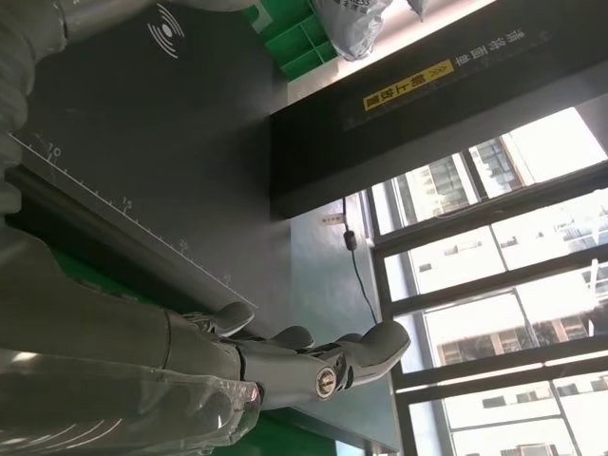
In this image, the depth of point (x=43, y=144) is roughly twenty-one centimetres.
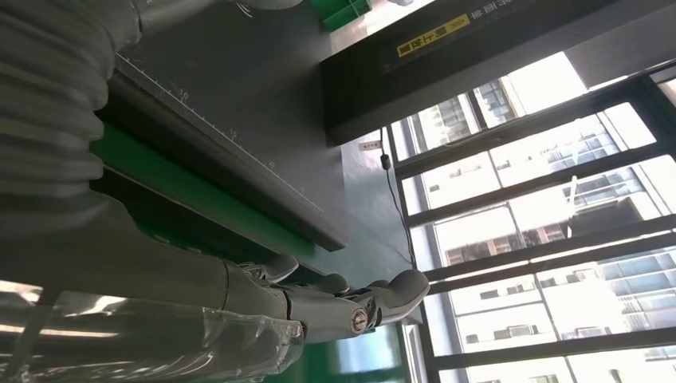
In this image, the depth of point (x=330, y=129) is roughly forty-five centimetres.
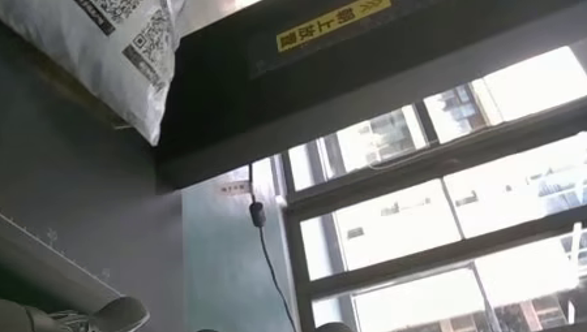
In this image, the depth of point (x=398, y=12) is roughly forty-one centimetres.
